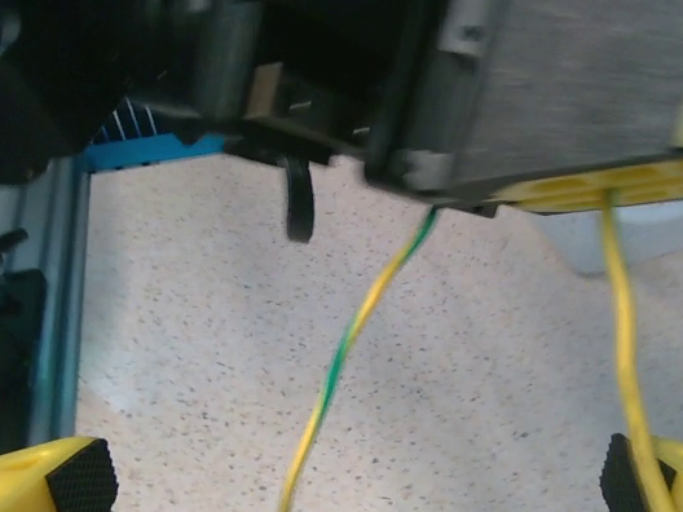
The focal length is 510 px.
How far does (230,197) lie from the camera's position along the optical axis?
0.52m

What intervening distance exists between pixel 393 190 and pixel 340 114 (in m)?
0.02

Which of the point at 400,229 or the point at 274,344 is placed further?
the point at 400,229

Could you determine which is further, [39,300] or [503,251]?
[503,251]

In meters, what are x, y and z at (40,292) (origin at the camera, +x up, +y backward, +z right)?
(-0.031, -0.424, -0.252)

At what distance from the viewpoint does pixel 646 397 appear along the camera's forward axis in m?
0.36

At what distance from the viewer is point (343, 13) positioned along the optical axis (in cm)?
8.5

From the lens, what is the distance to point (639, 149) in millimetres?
67

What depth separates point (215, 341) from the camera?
396 millimetres

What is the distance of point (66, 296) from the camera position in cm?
42.7

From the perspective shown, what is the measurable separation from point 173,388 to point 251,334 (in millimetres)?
70

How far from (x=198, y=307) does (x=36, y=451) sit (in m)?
0.34

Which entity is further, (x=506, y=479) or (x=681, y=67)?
(x=506, y=479)

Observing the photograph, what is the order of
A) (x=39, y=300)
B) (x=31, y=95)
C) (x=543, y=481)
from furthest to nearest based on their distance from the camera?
(x=39, y=300) → (x=543, y=481) → (x=31, y=95)

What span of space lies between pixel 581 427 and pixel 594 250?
0.469ft

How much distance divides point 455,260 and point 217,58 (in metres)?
0.39

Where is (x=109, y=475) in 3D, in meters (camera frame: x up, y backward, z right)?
(-0.041, -0.094, -0.044)

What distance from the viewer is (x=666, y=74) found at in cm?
6.6

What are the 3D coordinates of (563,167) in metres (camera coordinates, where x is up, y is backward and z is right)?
(0.013, -0.073, 0.032)

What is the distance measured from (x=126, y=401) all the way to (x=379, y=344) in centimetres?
19.1

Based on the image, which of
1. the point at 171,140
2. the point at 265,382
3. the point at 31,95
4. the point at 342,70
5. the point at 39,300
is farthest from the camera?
the point at 171,140

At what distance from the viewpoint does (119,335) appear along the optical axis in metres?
0.40

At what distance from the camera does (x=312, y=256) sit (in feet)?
1.51
